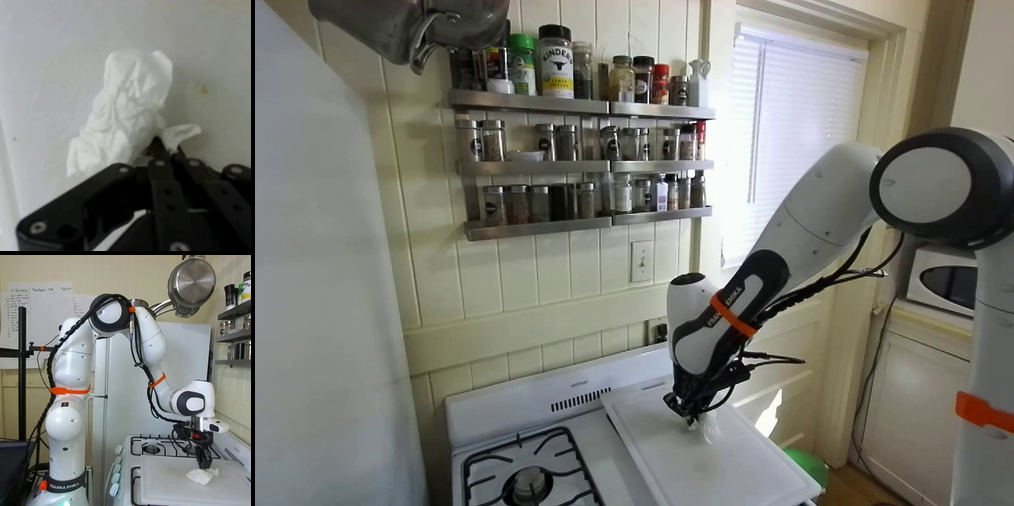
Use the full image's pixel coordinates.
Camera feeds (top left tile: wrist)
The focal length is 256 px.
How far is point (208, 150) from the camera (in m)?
0.179
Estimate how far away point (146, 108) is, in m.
0.148
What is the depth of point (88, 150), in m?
0.160
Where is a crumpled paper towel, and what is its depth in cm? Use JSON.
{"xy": [124, 118], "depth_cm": 14.8}
